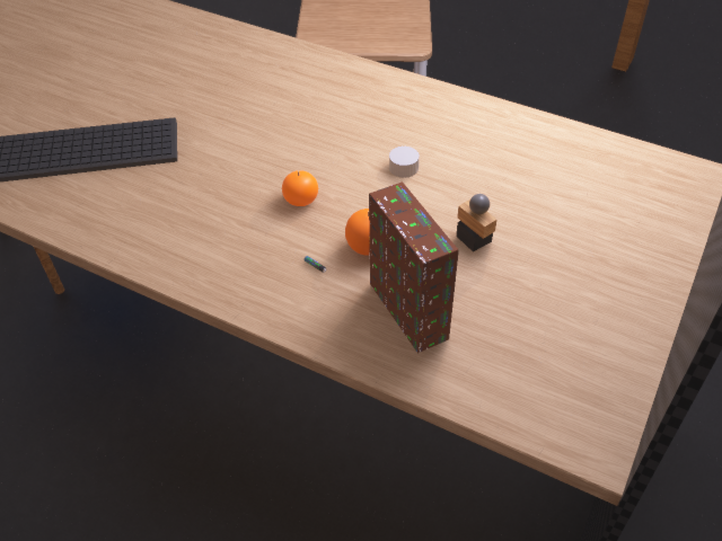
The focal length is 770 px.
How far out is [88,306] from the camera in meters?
2.354

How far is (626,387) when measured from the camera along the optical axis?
3.763ft

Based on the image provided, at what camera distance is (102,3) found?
193.5 centimetres

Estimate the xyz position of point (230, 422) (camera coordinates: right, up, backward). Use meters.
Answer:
(-0.346, -0.404, -2.071)

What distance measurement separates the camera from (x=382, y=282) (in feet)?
4.033

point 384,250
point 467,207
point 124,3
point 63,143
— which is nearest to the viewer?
point 384,250

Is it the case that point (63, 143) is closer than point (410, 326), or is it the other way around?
point (410, 326)

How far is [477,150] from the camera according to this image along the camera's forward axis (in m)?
1.530

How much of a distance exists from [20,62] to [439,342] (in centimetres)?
119.5

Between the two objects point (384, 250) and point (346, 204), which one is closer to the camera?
point (384, 250)

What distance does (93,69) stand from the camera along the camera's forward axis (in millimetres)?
1741

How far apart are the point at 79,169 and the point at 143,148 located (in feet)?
0.412

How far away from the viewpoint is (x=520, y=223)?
4.552 ft

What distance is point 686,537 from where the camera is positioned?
1826 mm

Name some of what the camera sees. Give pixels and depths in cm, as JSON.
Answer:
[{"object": "block", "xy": [476, 221], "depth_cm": 130.6}, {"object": "box", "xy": [412, 266], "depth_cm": 108.6}, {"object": "keyboard", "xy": [60, 152], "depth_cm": 151.7}, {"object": "cap", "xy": [404, 161], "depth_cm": 146.2}]

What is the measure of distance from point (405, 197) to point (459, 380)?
0.287 m

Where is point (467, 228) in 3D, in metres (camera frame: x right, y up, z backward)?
(0.185, 0.073, -1.332)

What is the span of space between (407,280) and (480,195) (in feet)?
0.845
